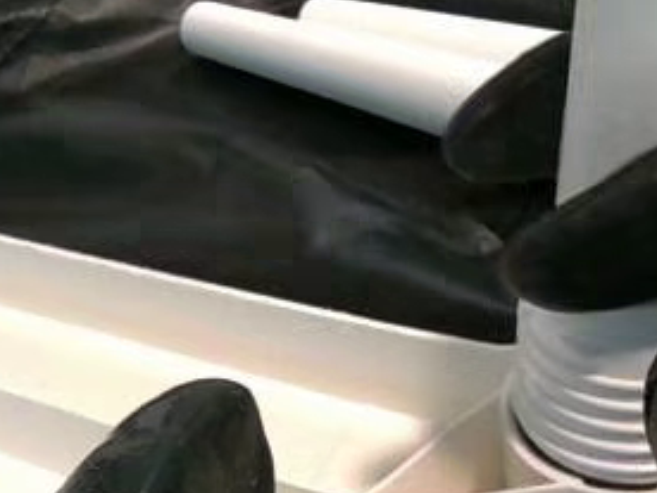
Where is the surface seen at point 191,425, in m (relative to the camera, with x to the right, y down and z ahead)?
(-0.012, 0.016, 0.085)

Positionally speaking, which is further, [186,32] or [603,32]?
[186,32]

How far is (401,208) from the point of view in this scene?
0.300 meters

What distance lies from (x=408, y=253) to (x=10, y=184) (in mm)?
152

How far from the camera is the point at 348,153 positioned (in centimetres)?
32.9

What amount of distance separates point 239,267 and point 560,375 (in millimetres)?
132

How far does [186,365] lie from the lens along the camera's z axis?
0.817 ft

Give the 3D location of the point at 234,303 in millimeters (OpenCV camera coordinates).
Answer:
(-23, 14, 237)

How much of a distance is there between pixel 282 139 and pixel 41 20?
6.30 inches

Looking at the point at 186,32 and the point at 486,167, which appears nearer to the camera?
the point at 486,167

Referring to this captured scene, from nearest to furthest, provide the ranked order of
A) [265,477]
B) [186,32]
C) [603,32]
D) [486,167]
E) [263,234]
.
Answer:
[265,477] < [603,32] < [486,167] < [263,234] < [186,32]

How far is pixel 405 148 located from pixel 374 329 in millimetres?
118

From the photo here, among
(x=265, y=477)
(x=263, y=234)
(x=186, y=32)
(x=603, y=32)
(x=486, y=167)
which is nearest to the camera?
(x=265, y=477)

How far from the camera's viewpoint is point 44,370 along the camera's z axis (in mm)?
255

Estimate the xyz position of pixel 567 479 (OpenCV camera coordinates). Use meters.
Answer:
(0.047, 0.045, 0.184)

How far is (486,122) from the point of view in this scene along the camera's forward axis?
0.222m

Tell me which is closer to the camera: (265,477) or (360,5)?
(265,477)

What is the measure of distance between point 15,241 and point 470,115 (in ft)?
0.406

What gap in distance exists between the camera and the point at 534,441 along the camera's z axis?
0.632ft

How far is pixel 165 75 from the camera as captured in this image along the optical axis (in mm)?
386

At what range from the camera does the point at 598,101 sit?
0.530ft

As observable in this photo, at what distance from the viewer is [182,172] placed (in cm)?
33.5

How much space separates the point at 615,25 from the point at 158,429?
10.7 cm
